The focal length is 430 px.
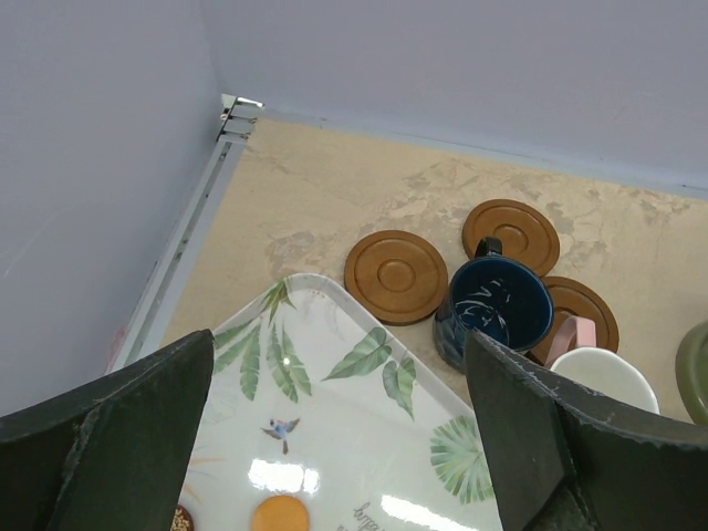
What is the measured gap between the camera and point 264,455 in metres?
0.36

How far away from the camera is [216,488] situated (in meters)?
0.35

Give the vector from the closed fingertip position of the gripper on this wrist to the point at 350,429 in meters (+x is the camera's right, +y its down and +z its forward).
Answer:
(-0.001, 0.116, 0.228)

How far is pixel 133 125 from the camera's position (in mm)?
412

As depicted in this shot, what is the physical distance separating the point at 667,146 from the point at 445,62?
0.30 m

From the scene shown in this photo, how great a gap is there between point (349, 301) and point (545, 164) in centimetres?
33.3

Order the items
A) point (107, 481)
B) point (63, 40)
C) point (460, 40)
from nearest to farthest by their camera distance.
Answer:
point (107, 481) → point (63, 40) → point (460, 40)

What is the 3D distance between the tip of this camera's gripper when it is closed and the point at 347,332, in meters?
0.28

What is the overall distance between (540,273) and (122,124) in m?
0.44

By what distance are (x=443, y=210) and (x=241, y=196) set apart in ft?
0.78

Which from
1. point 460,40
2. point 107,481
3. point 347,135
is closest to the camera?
point 107,481

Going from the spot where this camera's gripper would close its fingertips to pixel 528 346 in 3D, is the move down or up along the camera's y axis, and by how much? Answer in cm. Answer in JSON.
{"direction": "down", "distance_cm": 3.8}

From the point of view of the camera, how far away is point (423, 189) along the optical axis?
524 millimetres

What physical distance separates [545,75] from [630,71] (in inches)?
3.39

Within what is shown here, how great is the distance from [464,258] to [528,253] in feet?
0.23

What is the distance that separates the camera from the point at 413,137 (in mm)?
571

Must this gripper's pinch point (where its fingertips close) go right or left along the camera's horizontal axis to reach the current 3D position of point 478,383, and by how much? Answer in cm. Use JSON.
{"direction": "right", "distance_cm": 4.4}

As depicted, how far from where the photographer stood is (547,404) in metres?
0.09

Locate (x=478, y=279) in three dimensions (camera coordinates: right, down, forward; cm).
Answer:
(10.7, 0.9, 39.5)

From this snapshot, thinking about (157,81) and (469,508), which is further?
(157,81)

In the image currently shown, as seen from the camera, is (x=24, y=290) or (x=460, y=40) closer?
(x=24, y=290)

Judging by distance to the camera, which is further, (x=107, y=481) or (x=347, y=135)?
(x=347, y=135)

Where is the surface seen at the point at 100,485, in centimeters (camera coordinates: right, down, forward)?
(-5.1, 4.2, 8.3)

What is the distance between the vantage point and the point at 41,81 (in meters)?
0.30

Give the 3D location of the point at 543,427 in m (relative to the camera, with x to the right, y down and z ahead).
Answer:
(0.037, 0.032, 0.087)

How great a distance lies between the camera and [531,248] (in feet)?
1.58

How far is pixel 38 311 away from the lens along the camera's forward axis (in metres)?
0.33
